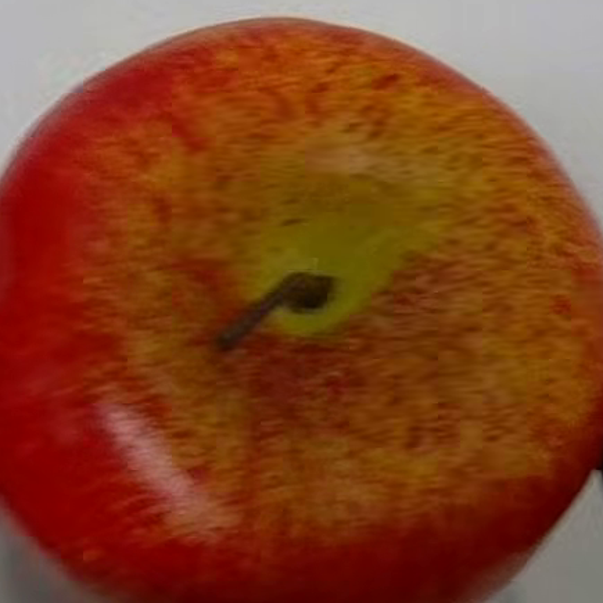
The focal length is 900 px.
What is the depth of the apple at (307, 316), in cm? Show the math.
Real size ≈ 7.1 cm
Edges: (49, 566), (516, 116)
Size in the image = √((516 - 49)² + (566 - 116)²) = 649 px
Distance from the camera = focal length × real size / size in the image = 900 × 7.1 / 649 = 9.8 cm
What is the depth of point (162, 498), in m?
0.083
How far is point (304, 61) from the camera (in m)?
0.100
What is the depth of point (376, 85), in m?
0.099
